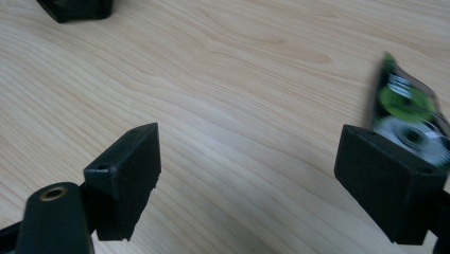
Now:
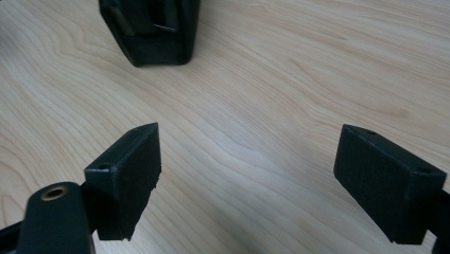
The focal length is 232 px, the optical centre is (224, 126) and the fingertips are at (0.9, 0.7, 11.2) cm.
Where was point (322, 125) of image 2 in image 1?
[215, 54]
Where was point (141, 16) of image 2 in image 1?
out of view
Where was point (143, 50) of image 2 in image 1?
[63, 4]
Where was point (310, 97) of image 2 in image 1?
[209, 35]
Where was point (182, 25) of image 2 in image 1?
out of view
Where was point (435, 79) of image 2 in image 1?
[311, 16]
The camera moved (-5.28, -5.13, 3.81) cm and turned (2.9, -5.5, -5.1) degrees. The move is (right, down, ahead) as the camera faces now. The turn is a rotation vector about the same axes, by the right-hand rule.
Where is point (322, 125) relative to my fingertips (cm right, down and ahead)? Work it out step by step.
In image 1: (215, 54)
Lens distortion: small
With the camera's turn undone = (215, 54) rotated by (-2.9, 5.5, 5.1) degrees = (243, 67)
Disparity in x = 243 − 322 = -79 px
Pixels from centre = 243 − 224 = 19 px
Depth = (focal length × move right − pixels from centre × move ahead) / disparity = (232 × (-5.28) − 19 × 3.81) / (-79) = (-1224.96 − 72.39) / (-79) = -1297.35 / (-79) = 16.4 cm
Right of the camera = (x − centre x) × depth / focal length = (322 − 224) × 16.4 / 232 = 6.9 cm
Down from the camera = (y − centre y) × depth / focal length = (125 − 126) × 16.4 / 232 = -0.1 cm
Offset = (right, down, depth) − fingertips = (6.9, -0.1, 16.4) − (0.9, 0.7, 11.2) = (6.0, -0.8, 5.2) cm
Between the fingers? no
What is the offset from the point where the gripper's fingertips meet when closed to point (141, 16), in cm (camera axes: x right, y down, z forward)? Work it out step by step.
In image 1: out of view, so can't triangulate
Depth by eye ≈ 17.3 cm
Right of the camera = (x − centre x) × depth / focal length = (141 − 224) × 17.3 / 232 = -6.2 cm
Down from the camera = (y − centre y) × depth / focal length = (16 − 126) × 17.3 / 232 = -8.2 cm
Offset = (right, down, depth) − fingertips = (-6.2, -8.2, 17.3) − (0.9, 0.7, 11.2) = (-7.1, -8.9, 6.1) cm
Between the fingers? no
